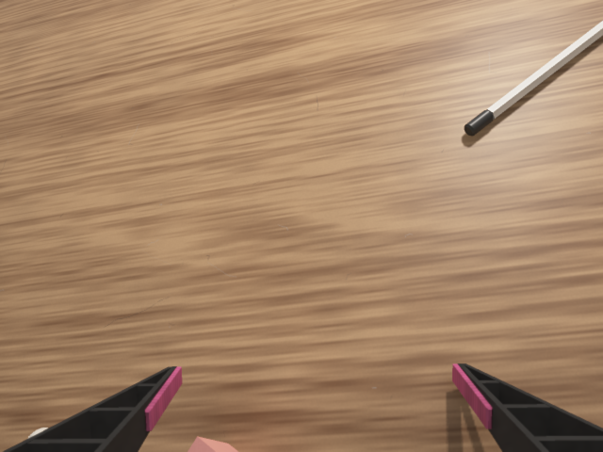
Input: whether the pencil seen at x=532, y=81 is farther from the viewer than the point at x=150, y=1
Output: No
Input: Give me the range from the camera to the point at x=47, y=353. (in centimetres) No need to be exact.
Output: 21 centimetres
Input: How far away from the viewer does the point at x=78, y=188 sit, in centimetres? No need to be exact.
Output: 27 centimetres
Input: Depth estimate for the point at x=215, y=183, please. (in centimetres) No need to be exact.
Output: 24 centimetres
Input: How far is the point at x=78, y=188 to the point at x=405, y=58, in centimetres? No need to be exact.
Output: 22 centimetres
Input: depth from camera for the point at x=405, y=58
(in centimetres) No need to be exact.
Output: 26 centimetres
